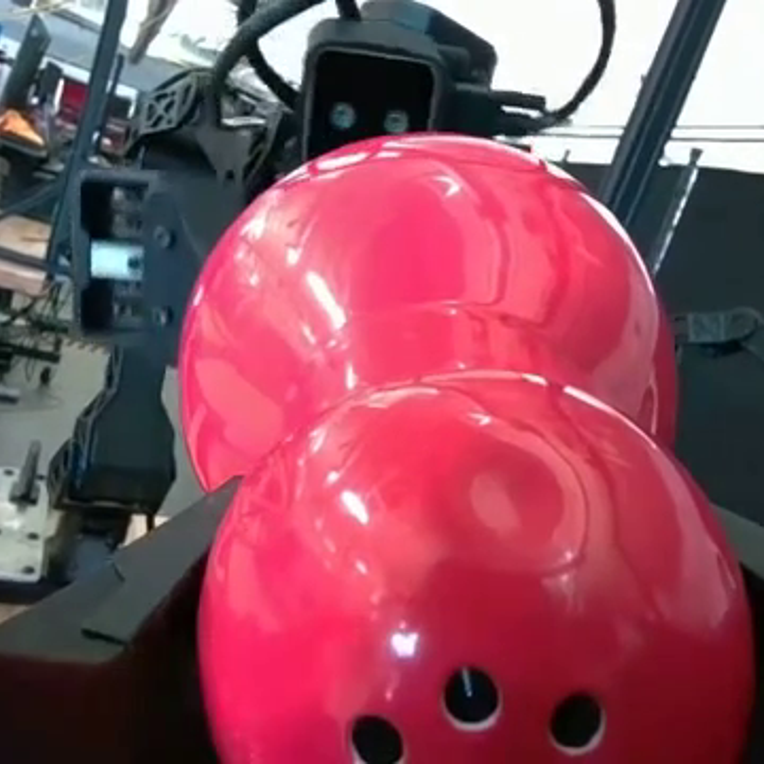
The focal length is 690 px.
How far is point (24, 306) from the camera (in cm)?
312.6
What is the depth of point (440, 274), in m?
0.10
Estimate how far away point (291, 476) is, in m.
0.07
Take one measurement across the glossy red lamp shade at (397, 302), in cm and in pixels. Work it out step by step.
Real span ≈ 7.6 cm
Endpoints: (185, 323), (648, 278)
Apparent span = √((648 - 185)² + (323 - 278)²) = 465 px
